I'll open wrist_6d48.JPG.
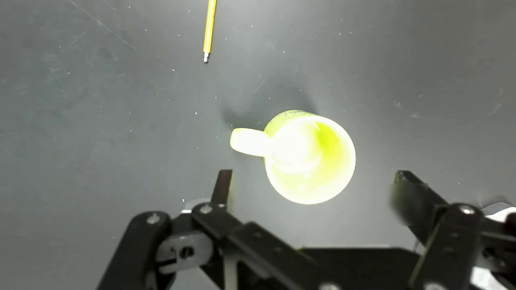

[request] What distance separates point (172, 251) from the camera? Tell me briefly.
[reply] Somewhere near 11.1 centimeters.
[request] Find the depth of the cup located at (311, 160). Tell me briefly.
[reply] Roughly 37.1 centimeters.
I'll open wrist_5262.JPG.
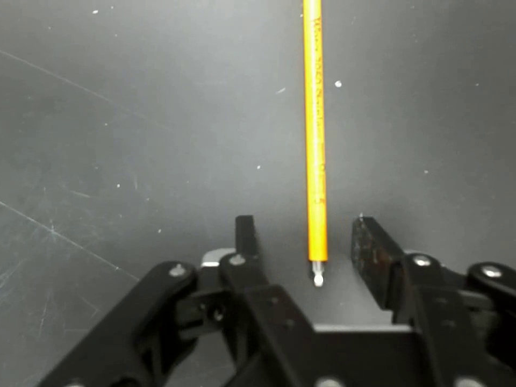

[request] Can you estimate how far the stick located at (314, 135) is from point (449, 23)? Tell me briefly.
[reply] Around 7.7 centimeters, point to point.
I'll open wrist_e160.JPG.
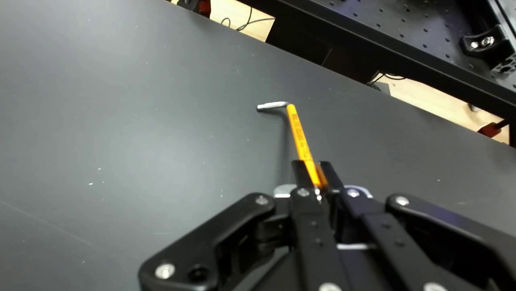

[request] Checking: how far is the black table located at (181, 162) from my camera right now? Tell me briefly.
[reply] Around 24.7 centimeters.
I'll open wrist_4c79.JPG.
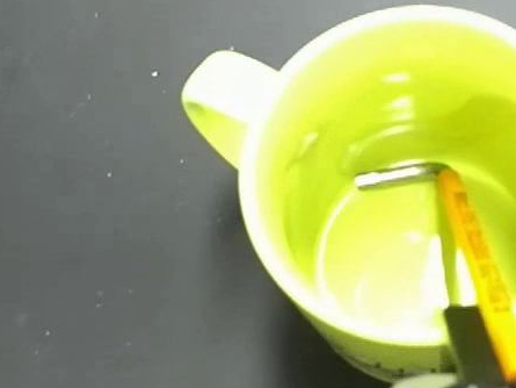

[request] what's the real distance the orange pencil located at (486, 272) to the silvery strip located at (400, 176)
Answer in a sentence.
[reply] The distance is about 10.6 centimeters.
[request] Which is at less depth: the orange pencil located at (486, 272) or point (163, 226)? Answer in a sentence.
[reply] The orange pencil located at (486, 272) is nearer the lens.
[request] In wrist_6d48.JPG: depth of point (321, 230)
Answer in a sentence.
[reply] The depth is 40.2 centimeters.
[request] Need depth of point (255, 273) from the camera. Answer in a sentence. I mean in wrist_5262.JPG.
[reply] Point (255, 273) sits about 11.8 centimeters away.
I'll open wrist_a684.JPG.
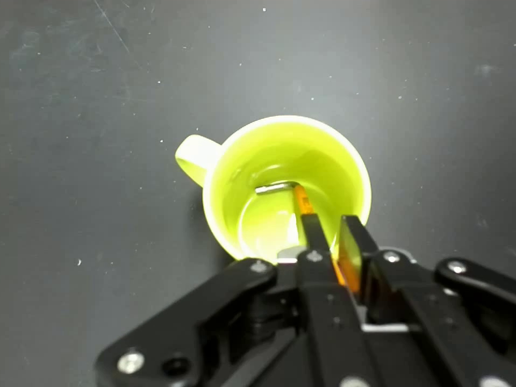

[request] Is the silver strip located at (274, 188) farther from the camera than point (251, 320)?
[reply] yes
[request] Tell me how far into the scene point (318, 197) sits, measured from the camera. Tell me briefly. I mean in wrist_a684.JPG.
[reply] Estimated at 28.7 centimeters.
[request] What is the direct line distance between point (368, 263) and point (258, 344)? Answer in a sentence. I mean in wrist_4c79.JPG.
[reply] The distance is about 4.7 centimeters.
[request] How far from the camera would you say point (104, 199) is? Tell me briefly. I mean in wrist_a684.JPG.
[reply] Close to 31.5 centimeters.
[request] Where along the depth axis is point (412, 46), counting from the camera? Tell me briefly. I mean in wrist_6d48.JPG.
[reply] 36.1 centimeters, roughly.
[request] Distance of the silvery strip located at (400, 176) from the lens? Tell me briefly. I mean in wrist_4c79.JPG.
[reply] 29.2 centimeters from the camera.
